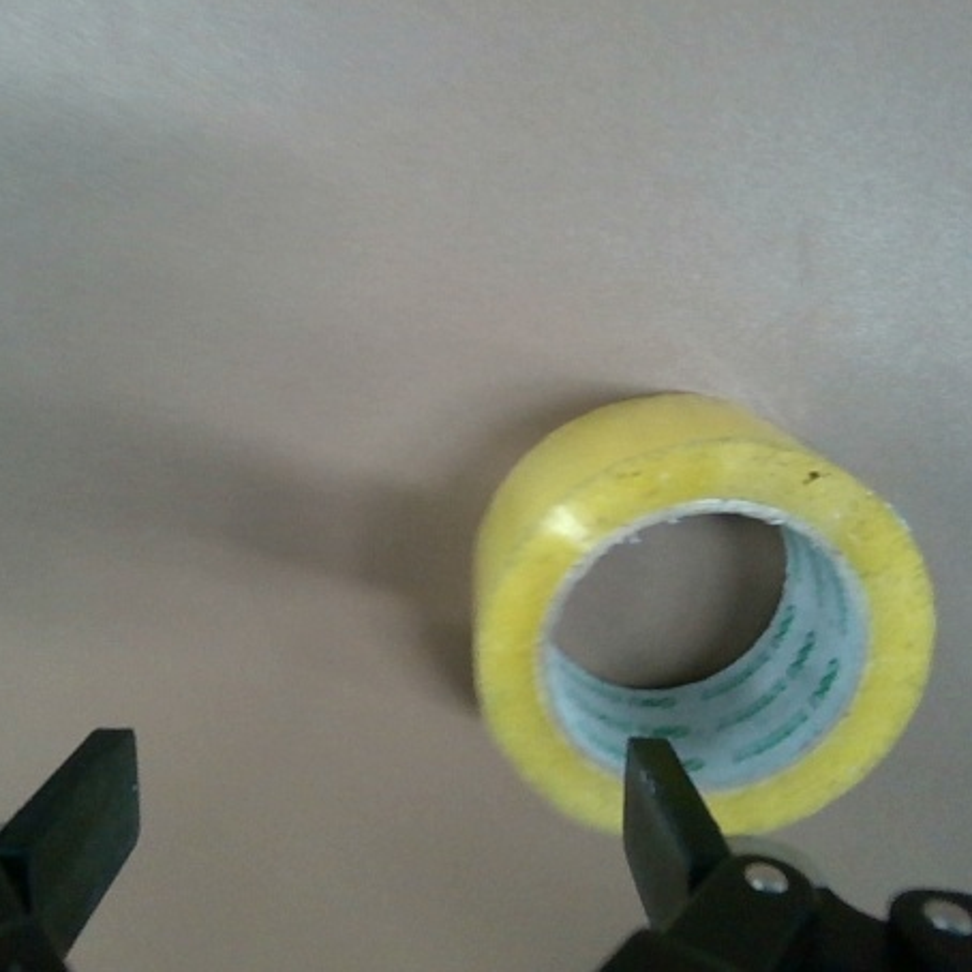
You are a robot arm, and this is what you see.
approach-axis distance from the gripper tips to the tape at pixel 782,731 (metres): 0.054
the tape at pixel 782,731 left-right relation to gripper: right
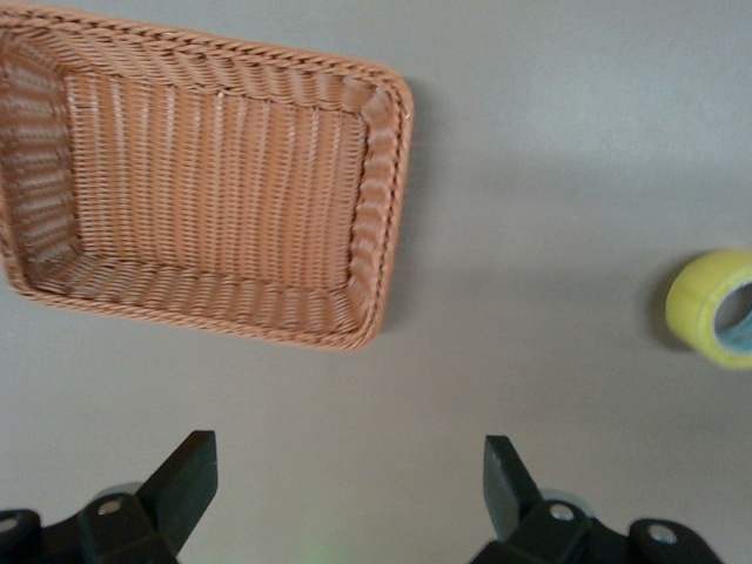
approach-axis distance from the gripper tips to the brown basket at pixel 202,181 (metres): 0.282
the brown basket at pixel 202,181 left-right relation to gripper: left
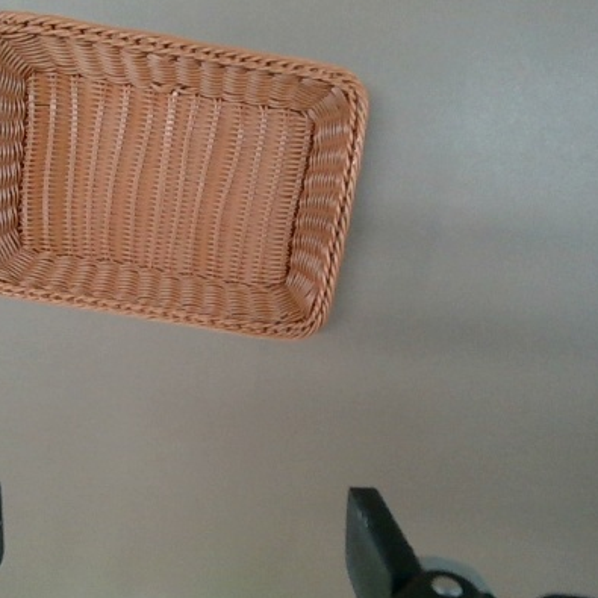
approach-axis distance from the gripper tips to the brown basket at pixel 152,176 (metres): 0.423
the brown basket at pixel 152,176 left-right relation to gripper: left
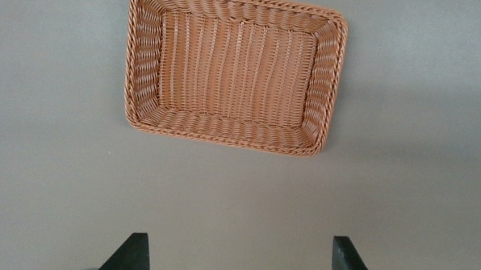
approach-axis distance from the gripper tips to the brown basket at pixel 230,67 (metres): 0.413
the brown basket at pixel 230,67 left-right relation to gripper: left
